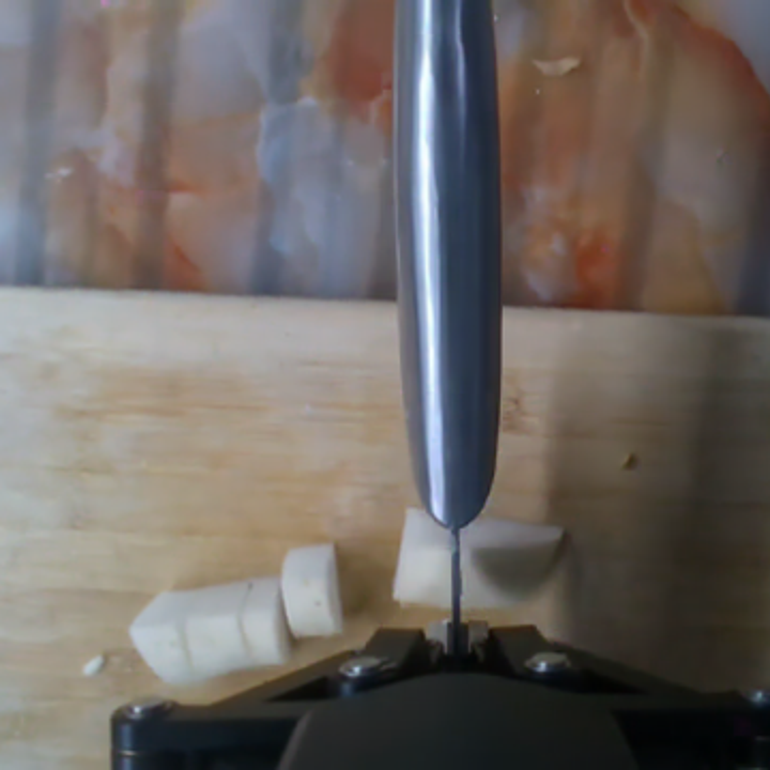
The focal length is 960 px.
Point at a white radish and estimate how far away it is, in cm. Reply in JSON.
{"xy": [309, 563], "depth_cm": 29.7}
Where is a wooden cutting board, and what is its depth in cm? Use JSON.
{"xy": [152, 437], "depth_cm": 31.1}
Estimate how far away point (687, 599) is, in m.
0.31
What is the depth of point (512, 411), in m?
0.30
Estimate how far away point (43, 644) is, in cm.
32.3
